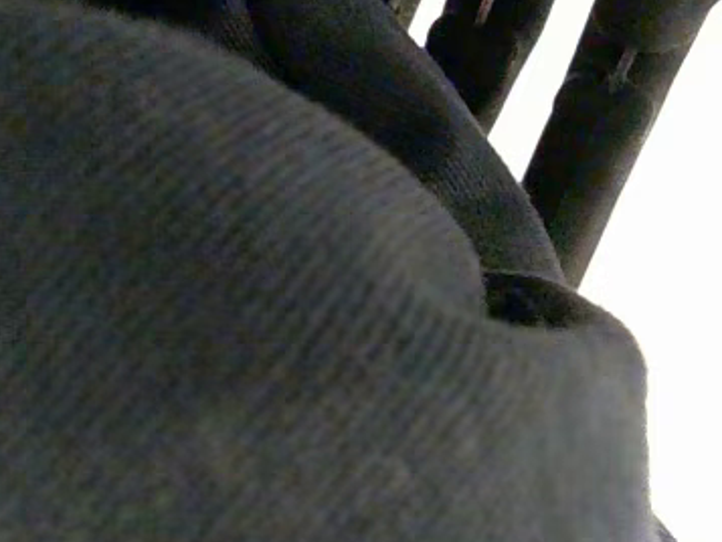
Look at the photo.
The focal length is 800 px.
Checking: how far is the point at (x=632, y=276) from my camera right now? Give it in centimeters. Roughly is fine.
=> 87 centimeters
the camera and the point at (x=3, y=336) less than 8.8 centimeters apart?
=> yes
depth from camera for the point at (x=716, y=377)
Give it in centimeters. Roughly is fine.
=> 85 centimeters
Compute the depth of the point at (x=73, y=346) in camera coordinates. Give it in centimeters. Roughly is fine.
=> 6 centimeters
By what amount is the point at (x=644, y=245) deeper than the point at (x=102, y=267)? Give it in centimeters. Roughly is fine.
=> 81 centimeters
How far back from the lens is the point at (x=39, y=504)? Give it in centimeters. Roughly is fine.
=> 8 centimeters
